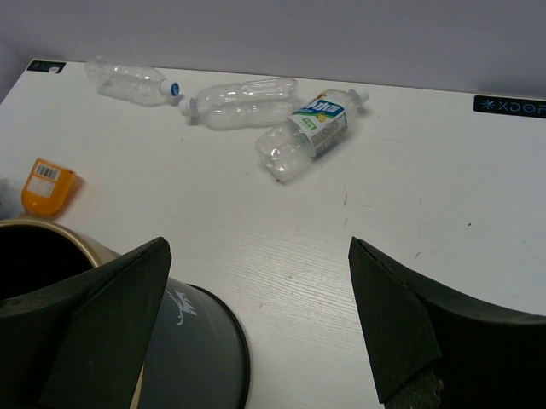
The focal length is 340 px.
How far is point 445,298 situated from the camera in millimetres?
82

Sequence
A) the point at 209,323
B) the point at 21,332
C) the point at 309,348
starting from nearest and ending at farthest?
the point at 21,332 < the point at 209,323 < the point at 309,348

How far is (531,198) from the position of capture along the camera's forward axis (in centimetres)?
45.0

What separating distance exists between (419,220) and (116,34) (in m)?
0.660

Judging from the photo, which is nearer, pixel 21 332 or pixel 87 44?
pixel 21 332

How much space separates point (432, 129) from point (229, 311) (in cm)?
41.3

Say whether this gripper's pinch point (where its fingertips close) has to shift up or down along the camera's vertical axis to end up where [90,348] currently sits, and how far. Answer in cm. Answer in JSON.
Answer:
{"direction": "down", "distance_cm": 1.9}

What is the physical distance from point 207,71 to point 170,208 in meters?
0.304

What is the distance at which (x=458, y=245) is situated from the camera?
444mm

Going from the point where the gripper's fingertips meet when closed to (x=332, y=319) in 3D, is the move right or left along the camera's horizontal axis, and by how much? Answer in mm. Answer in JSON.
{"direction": "right", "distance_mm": 84}

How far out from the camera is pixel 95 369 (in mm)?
87

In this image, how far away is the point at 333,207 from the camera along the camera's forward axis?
1.648 ft

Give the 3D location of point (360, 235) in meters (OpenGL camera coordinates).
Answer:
(0.124, -0.037, -0.476)

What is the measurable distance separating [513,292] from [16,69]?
111.7cm

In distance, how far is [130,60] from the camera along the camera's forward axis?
716 millimetres

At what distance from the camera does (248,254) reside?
0.497 metres

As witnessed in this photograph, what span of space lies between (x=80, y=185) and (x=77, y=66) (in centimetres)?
34.0

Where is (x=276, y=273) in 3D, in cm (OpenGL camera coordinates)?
(0.5, -9.2, -47.7)

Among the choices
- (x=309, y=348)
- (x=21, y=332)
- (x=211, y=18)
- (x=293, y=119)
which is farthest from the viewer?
(x=211, y=18)

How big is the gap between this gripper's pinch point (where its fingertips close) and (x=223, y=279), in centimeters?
35.6

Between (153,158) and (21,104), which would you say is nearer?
(153,158)

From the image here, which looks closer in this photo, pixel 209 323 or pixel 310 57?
pixel 209 323

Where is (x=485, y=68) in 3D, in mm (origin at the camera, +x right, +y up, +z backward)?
(316, 210, -490)

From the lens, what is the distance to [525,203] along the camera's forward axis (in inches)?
17.71

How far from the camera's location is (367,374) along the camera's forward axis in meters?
0.403

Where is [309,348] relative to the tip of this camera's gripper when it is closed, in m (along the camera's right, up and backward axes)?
(0.052, -0.162, -0.278)

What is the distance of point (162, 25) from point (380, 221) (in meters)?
0.516
